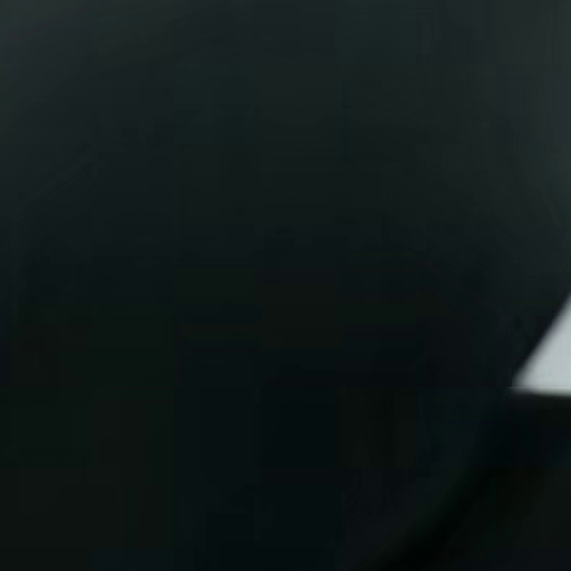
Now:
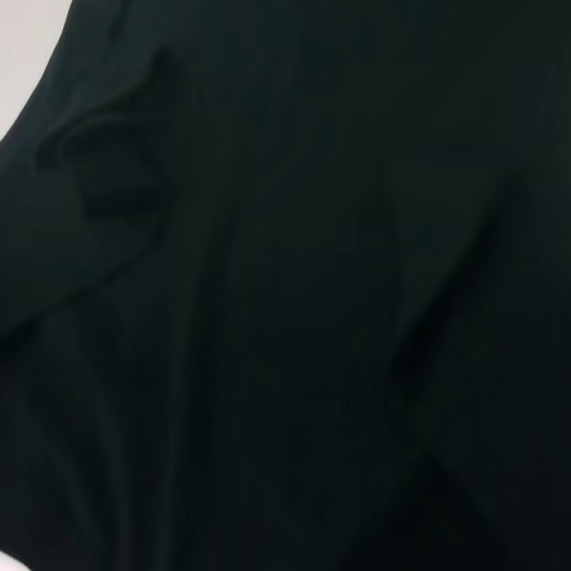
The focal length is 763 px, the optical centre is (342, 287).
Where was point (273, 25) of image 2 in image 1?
out of view
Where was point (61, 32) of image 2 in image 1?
out of view
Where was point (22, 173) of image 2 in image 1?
out of view
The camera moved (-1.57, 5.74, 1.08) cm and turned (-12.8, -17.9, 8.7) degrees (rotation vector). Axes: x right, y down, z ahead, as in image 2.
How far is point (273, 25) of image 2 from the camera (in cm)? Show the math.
In image 1: out of view, so can't triangulate
Depth by eye: about 39.2 cm
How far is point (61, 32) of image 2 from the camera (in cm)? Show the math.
In image 1: out of view, so can't triangulate
Depth by eye: about 52.4 cm
